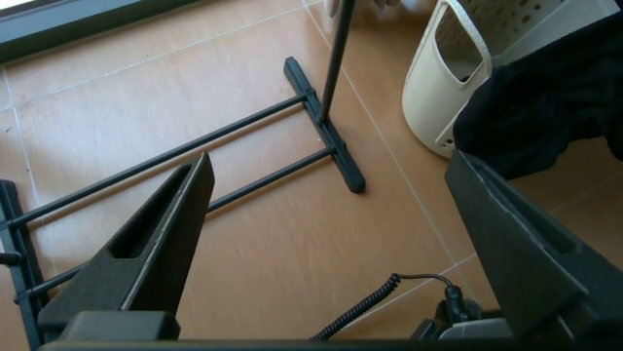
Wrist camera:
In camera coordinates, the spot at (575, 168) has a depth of 83.5cm.
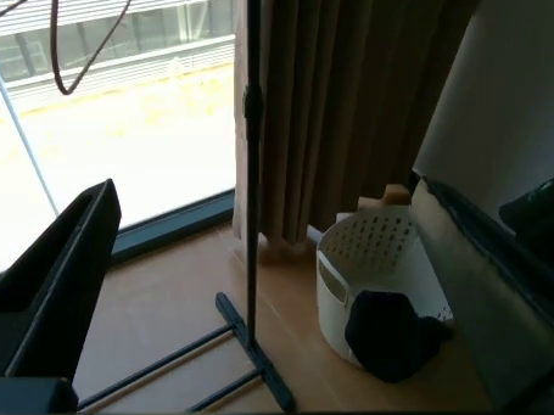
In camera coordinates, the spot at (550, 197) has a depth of 61.5cm.
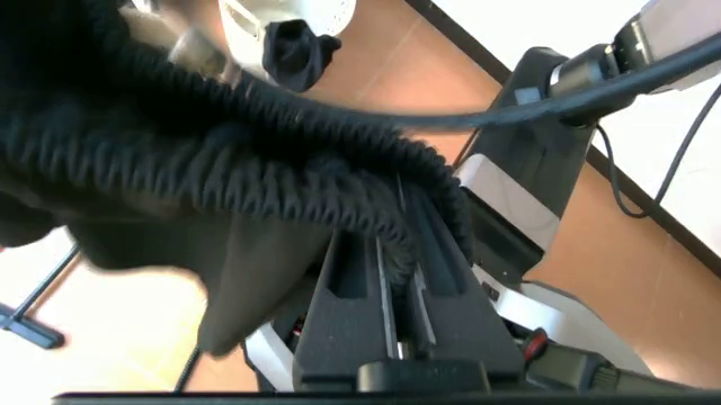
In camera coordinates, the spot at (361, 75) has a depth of 143.2cm.
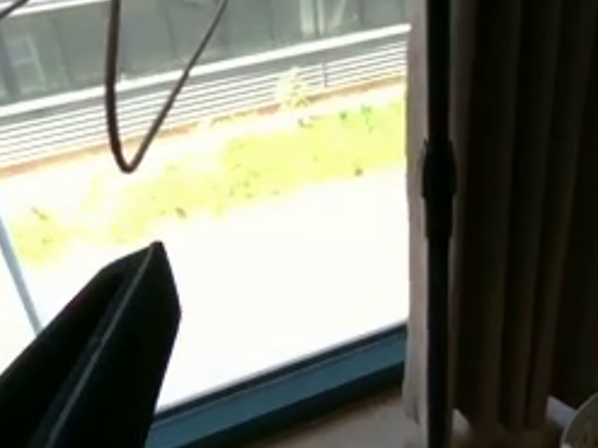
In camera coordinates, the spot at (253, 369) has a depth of 148.2cm.
